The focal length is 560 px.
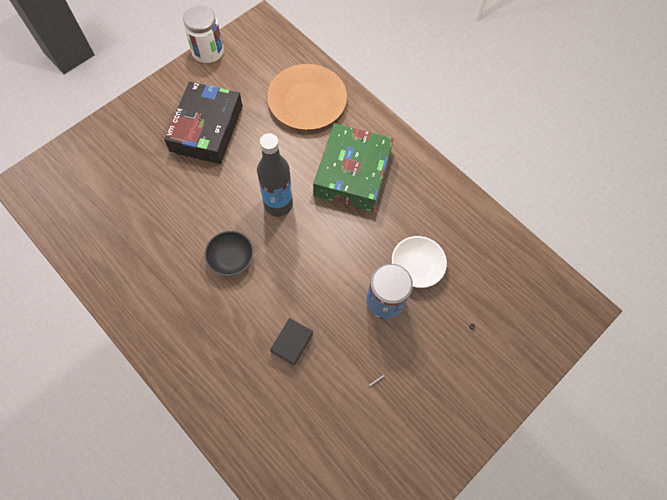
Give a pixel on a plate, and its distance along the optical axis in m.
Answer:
[307,97], 1.245 m

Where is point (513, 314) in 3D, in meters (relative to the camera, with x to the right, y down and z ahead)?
(0.346, 0.124, 1.071)

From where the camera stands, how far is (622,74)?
2316 millimetres

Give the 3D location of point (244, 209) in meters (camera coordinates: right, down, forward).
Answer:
(-0.182, -0.083, 1.141)

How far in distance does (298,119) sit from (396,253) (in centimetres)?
37.7

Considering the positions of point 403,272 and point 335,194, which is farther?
point 335,194

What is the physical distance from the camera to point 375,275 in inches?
38.47

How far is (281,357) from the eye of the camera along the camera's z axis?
3.327 ft

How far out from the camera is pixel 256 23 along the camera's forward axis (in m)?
1.33

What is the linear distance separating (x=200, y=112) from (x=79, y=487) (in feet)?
4.03

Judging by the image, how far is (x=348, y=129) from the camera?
1.16 m

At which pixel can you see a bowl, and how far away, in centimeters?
[421,260], 110.4 centimeters

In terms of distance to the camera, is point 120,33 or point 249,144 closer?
point 249,144

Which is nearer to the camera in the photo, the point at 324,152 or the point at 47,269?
the point at 324,152

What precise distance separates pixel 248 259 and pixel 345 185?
0.24m

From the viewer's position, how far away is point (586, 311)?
1.08 meters

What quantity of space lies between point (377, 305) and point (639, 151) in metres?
1.70

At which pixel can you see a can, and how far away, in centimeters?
(388, 291), 96.7 centimeters

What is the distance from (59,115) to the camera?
7.133 feet

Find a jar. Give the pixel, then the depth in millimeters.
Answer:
[203,33], 1195 millimeters

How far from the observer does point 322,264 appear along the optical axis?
1100 millimetres
